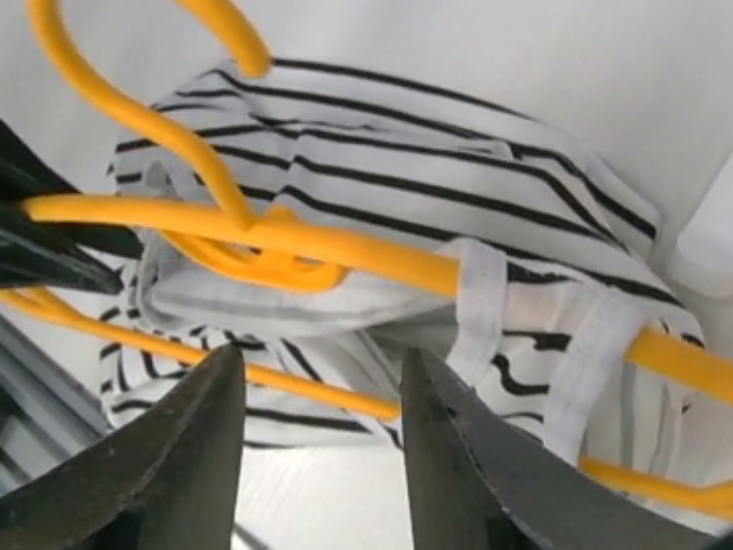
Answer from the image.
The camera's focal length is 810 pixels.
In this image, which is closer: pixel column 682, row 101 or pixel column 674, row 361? Pixel column 674, row 361
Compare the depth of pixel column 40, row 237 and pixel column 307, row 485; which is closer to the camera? Pixel column 40, row 237
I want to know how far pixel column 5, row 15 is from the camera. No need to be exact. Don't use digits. Twenty-four inches
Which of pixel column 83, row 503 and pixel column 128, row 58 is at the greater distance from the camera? Pixel column 128, row 58
